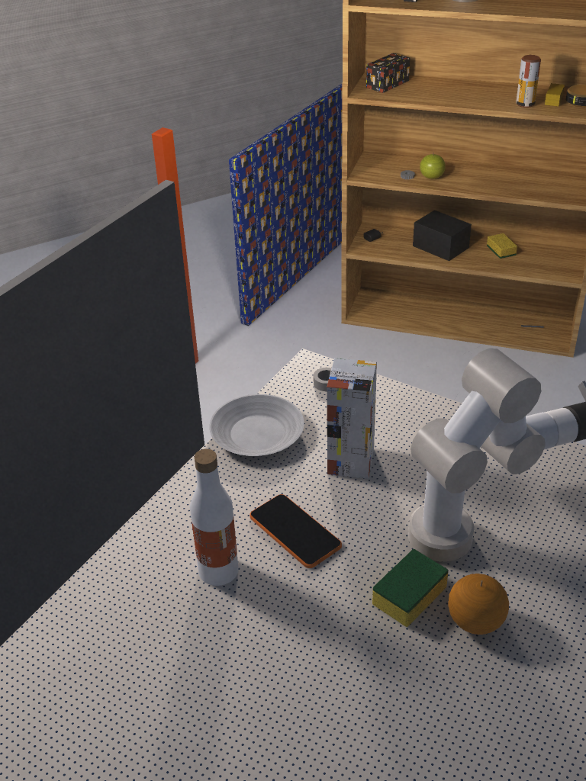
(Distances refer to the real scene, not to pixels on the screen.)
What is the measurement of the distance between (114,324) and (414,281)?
1.766 m

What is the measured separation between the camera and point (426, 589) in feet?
4.373

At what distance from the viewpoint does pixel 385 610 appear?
4.406 feet

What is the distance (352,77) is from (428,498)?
1.782 m

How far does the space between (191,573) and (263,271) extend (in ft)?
6.421

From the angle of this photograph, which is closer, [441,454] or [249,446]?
[441,454]

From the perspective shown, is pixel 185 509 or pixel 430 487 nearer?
pixel 430 487

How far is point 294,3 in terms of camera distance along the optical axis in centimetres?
373.1

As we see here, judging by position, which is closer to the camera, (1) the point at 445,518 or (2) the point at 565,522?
(1) the point at 445,518

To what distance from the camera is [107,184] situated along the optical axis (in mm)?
3772

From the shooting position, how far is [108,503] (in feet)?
6.426

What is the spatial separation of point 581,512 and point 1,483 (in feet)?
3.201

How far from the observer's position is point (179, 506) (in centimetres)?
152.6

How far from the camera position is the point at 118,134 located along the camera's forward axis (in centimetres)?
368.0

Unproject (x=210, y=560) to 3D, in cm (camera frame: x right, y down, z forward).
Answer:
(-11.9, 24.4, 136.2)

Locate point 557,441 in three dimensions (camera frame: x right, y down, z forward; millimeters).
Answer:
(408, 78, 1462)

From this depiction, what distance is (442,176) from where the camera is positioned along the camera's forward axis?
2944 millimetres
